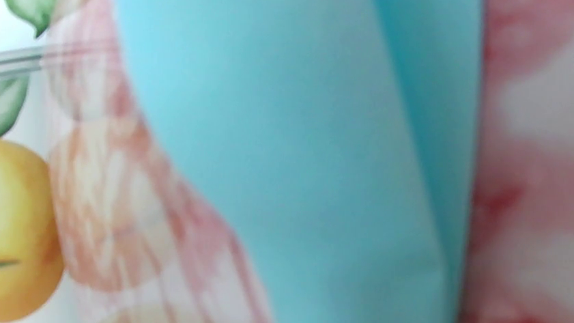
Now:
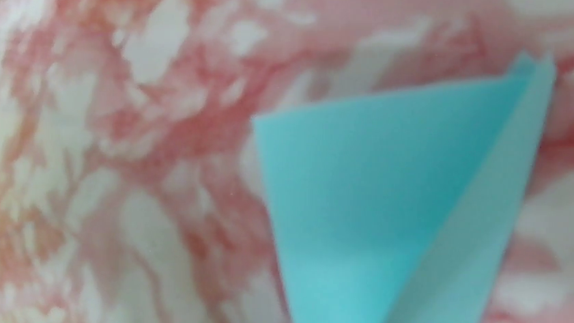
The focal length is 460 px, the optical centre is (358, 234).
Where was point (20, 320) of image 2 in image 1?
[104, 319]
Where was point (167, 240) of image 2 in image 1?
[167, 222]
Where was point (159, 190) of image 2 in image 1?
[156, 166]
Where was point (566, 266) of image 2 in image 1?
out of view
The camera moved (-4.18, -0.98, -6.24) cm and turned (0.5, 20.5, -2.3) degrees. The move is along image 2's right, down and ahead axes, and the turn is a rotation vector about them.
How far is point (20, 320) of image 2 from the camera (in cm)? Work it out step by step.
Match in image 1: (104, 319)
Lens distortion: too large to triangulate
Depth ~ 32.9 cm
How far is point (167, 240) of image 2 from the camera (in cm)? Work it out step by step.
Match in image 1: (167, 222)
Lens distortion: too large to triangulate
Depth ~ 19.2 cm
